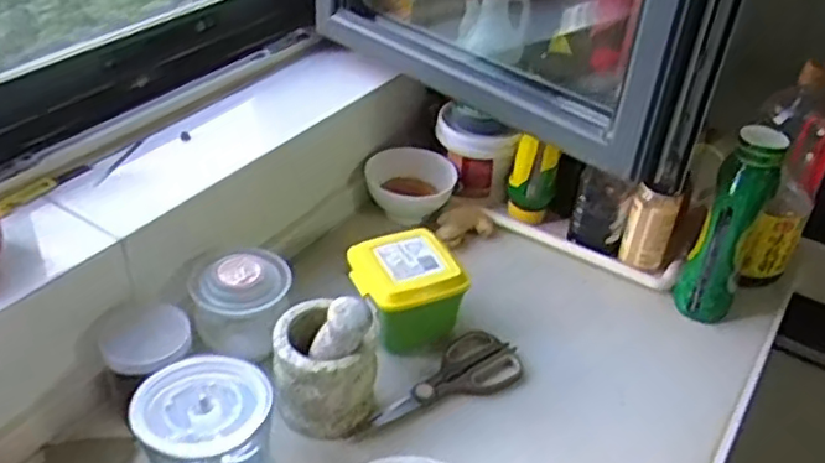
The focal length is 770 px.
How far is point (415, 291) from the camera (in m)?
0.85
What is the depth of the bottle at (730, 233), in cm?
95.4
